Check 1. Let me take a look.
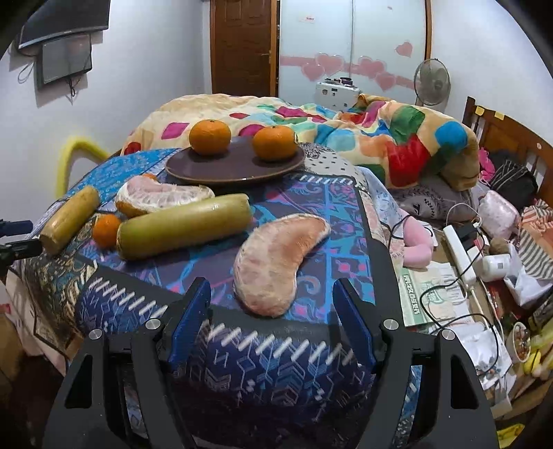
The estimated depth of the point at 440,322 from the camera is 271 millimetres.
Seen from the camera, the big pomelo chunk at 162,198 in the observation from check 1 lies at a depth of 180 millimetres.
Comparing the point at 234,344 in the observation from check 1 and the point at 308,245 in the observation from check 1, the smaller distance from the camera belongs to the point at 234,344 in the observation from check 1.
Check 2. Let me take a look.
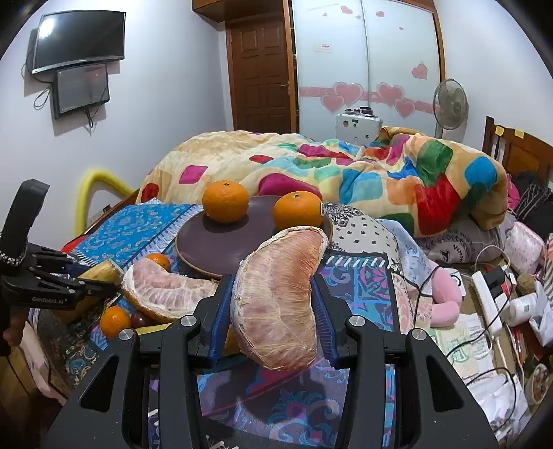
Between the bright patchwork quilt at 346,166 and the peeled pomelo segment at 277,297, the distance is 580 millimetres.
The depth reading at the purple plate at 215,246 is 261 millimetres.
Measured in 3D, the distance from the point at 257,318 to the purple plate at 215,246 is 183 millimetres.
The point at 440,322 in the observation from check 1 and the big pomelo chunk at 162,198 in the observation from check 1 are 467 millimetres apart.
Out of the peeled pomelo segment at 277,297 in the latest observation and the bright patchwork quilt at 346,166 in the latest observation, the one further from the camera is the bright patchwork quilt.
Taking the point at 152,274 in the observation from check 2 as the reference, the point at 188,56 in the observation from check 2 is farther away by 1363 millimetres.
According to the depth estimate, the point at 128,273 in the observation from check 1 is 140 millimetres from the camera.
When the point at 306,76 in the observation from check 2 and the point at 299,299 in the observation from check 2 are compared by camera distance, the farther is the point at 306,76 in the observation from check 2.
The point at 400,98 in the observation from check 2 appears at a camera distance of 1428 millimetres.
